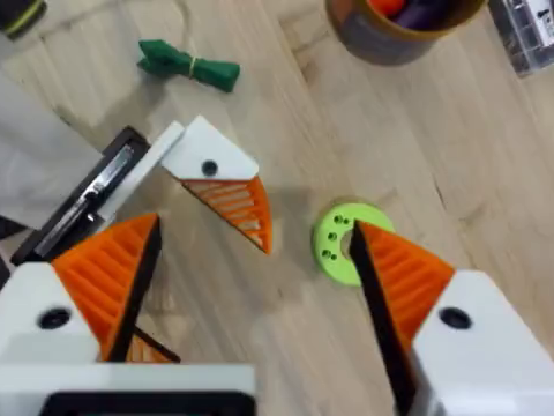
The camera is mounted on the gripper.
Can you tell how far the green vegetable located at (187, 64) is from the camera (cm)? Estimated at 40.0 cm.
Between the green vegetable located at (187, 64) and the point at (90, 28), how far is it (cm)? 11.1 cm
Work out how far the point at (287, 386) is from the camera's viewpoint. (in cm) It's 46.9 cm away.
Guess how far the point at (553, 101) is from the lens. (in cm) 50.2 cm.
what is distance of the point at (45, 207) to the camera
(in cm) It's roughly 21.7 cm from the lens.
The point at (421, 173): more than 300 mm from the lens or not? Yes.
